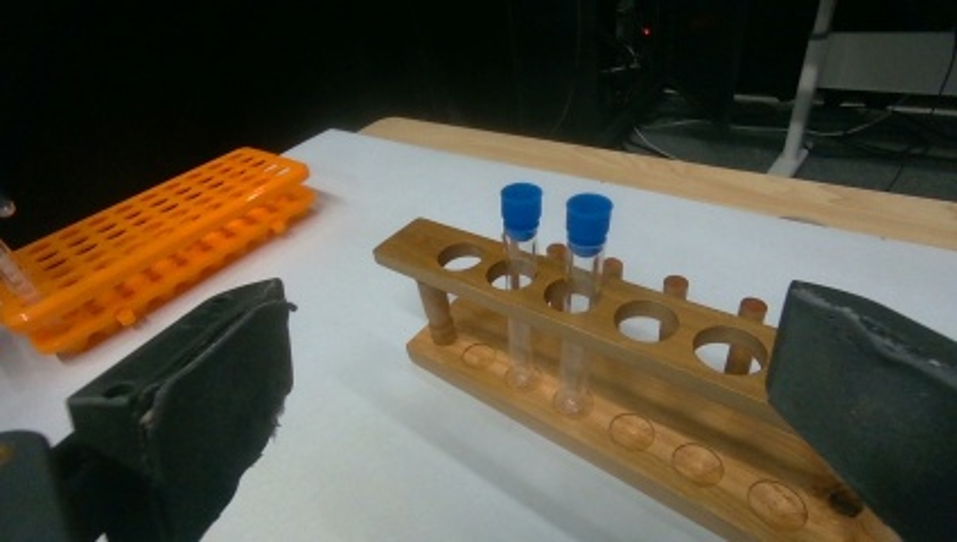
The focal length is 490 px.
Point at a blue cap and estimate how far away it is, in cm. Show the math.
Pixel: (520, 195)
Endpoints: (521, 184), (521, 240)
Size in the image = 240 - 184 = 56 px
Physical size ~ 2.2 cm
Depth = focal length * physical size / size in the image = 490 * 2.2 / 56 = 19.2 cm
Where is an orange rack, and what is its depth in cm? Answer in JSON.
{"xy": [118, 263], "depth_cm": 35.9}
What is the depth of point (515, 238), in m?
0.196
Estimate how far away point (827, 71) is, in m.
1.403
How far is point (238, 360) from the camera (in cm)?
6.4
